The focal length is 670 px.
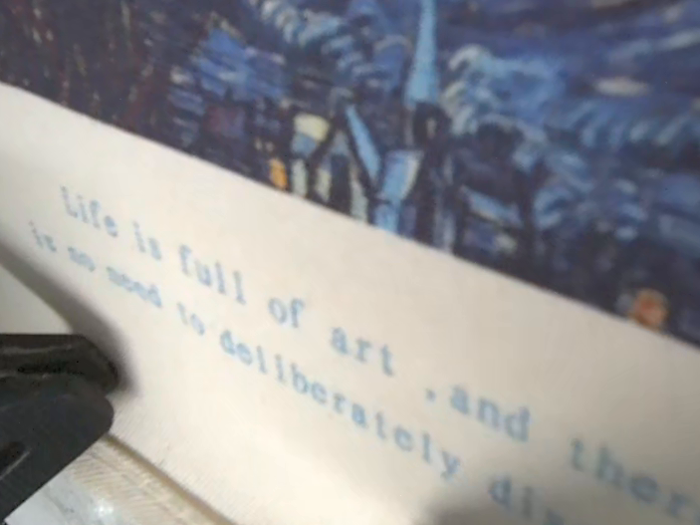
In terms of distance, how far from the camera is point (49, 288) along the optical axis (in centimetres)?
13.0

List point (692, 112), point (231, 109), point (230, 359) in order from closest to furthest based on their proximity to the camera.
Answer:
1. point (692, 112)
2. point (231, 109)
3. point (230, 359)

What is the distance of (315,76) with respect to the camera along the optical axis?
0.218 feet

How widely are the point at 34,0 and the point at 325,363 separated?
0.191 ft

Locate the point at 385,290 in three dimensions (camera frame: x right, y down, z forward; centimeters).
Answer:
(0.4, 0.3, 7.4)

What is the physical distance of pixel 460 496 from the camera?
0.08 metres

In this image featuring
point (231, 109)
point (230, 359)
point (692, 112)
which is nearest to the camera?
point (692, 112)

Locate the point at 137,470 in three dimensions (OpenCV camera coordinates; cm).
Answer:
(-4.2, 3.9, 14.3)

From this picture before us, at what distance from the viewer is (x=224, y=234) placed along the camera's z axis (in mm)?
87

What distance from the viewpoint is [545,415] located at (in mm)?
68

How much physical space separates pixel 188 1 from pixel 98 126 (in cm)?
2.8

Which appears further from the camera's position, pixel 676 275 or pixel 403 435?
pixel 403 435

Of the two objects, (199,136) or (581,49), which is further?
(199,136)

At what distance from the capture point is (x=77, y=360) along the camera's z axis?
12.7 centimetres

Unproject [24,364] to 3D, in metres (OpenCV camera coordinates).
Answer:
(-0.056, 0.016, 0.125)

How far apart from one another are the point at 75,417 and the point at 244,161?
6.8 centimetres

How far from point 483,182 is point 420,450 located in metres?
0.04

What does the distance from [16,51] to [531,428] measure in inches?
3.32

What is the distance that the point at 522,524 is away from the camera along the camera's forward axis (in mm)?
78

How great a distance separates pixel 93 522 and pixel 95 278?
75 mm

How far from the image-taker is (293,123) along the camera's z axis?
0.07 metres

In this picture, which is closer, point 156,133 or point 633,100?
point 633,100

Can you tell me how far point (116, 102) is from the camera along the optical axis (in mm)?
89
